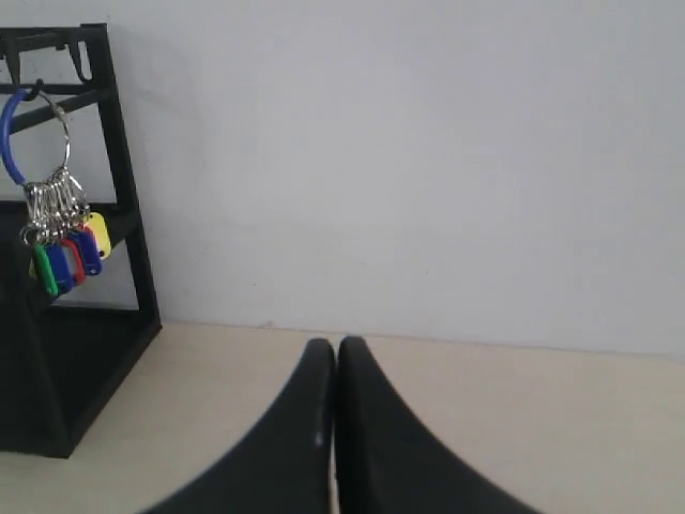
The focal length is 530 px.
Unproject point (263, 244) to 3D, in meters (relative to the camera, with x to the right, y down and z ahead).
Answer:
(-0.097, 0.012, 0.665)

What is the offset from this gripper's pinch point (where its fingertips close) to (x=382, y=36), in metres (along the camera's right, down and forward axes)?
(0.043, -0.233, 0.417)

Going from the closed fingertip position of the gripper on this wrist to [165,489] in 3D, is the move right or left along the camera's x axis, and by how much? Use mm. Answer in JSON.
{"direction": "left", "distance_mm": 162}

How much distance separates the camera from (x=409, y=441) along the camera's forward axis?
0.250ft

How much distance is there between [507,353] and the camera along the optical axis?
0.66 meters

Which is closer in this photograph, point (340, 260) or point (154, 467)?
point (154, 467)

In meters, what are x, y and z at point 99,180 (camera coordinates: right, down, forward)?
(-0.304, -0.069, 0.667)

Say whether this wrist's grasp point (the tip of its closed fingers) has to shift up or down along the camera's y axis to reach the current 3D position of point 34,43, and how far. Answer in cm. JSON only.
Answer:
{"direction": "up", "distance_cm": 19.5}

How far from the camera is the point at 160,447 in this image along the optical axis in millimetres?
540

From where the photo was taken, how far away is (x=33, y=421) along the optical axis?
1.739 ft

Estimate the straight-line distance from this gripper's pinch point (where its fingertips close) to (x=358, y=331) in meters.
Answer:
0.59

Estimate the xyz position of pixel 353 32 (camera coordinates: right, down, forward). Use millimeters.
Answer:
(13, -207, 540)

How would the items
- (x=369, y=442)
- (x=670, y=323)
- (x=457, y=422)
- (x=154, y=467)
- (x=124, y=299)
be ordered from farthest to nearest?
(x=124, y=299) → (x=670, y=323) → (x=457, y=422) → (x=154, y=467) → (x=369, y=442)

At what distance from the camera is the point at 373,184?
0.61m

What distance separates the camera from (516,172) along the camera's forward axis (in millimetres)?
574

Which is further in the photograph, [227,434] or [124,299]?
[124,299]

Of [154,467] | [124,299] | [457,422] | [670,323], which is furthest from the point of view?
[124,299]

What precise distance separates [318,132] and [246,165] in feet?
0.32

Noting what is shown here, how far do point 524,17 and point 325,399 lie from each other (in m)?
0.51

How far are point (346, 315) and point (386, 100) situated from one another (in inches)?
11.12

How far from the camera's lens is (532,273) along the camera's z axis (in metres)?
0.62

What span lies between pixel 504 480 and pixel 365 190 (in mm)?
327

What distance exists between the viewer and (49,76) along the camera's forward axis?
616 mm

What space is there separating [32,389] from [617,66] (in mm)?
638

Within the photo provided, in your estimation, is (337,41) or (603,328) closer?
(337,41)

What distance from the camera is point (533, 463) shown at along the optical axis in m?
0.51

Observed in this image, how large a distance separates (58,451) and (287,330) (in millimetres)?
293
